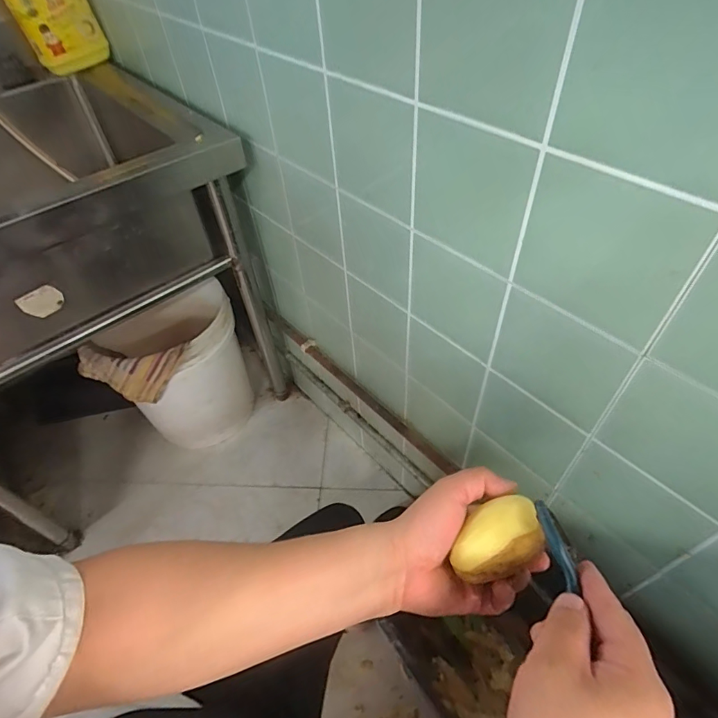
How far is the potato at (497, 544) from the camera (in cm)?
35.7
